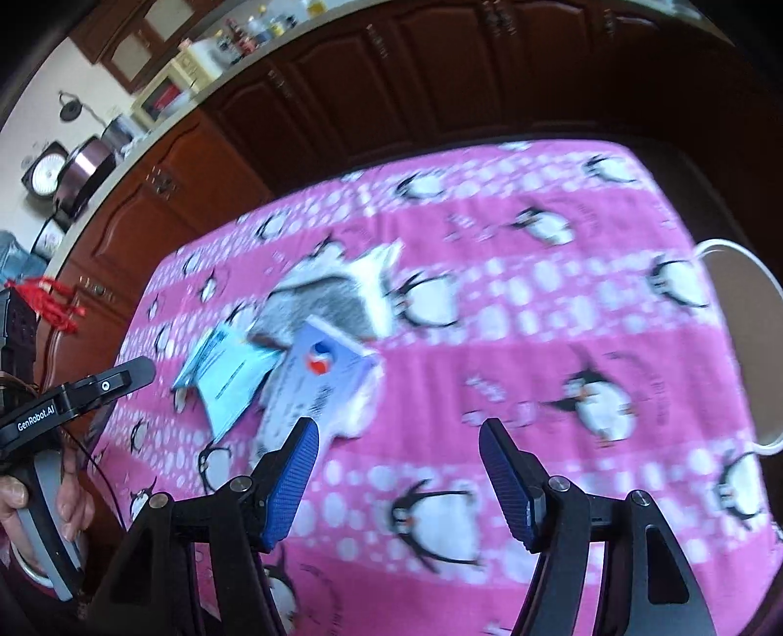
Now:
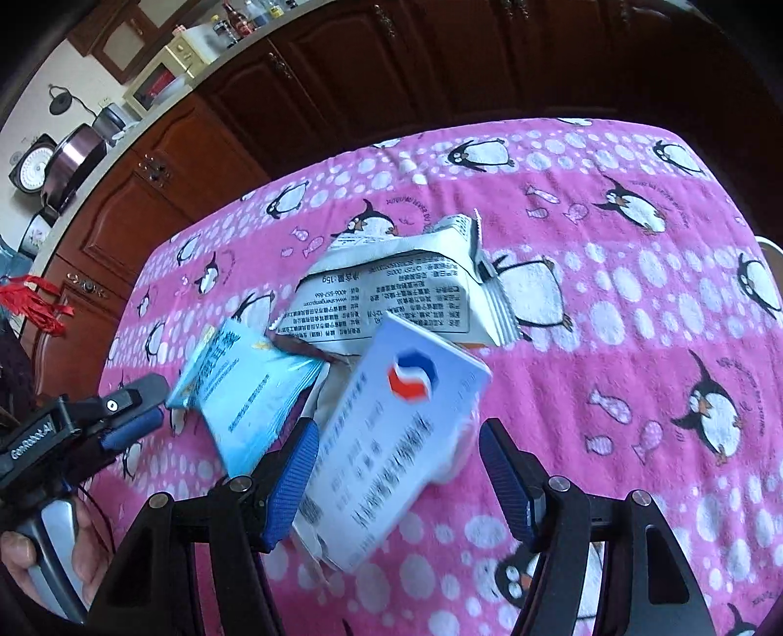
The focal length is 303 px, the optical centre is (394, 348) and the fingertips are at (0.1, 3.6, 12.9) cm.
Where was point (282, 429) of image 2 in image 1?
[252, 399]
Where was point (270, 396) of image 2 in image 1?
[246, 376]
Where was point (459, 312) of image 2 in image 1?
[361, 316]
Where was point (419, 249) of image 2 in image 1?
[337, 273]
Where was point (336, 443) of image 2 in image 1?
[277, 406]
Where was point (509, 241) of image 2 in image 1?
[424, 261]
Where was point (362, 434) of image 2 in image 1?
[293, 399]
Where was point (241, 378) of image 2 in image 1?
[226, 363]
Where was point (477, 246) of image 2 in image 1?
[388, 268]
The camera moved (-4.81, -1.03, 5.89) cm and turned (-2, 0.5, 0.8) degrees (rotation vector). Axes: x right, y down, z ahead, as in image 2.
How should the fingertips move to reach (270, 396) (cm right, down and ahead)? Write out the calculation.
Same point in image 1: (246, 376)
Lens distortion: small
With the camera's turn undone = (246, 376) rotated by (2, -0.5, -0.8) degrees = (243, 368)
Disparity in y = 368 − 396 = -28 px
Pixels from centre = 368 − 348 = 20 px
Depth = (focal length × move down − pixels from centre × move ahead) / disparity = (303 × (-1.03) − 20 × 5.89) / (-28) = (-312.09 − 117.8) / (-28) = -429.89 / (-28) = 15.4 cm
Right of the camera ≈ -6.7 cm
Down from the camera ≈ 2.6 cm
From the fingertips = (right, down, depth) − fingertips = (-6.7, 2.6, 15.4) − (0.1, 3.6, 12.9) = (-6.8, -1.0, 2.5) cm
Between the fingers? no
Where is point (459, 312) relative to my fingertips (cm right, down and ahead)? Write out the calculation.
Same point in image 1: (361, 316)
Lens distortion: small
With the camera's turn undone = (361, 316) rotated by (2, -0.5, -0.8) degrees = (358, 306)
Disparity in x = 358 − 459 = -101 px
Pixels from centre = 358 − 394 = -36 px
Depth = (focal length × move right − pixels from centre × move ahead) / disparity = (303 × (-4.81) − (-36) × 5.89) / (-101) = (-1457.43 − (-212.04)) / (-101) = -1245.39 / (-101) = 12.3 cm
Right of the camera = (x − centre x) × depth / focal length = (459 − 394) × 12.3 / 303 = 2.6 cm
Down from the camera = (y − centre y) × depth / focal length = (312 − 348) × 12.3 / 303 = -1.5 cm
From the fingertips = (right, down, depth) − fingertips = (2.6, -1.5, 12.3) − (0.1, 3.6, 12.9) = (2.5, -5.1, -0.6) cm
Between the fingers? no
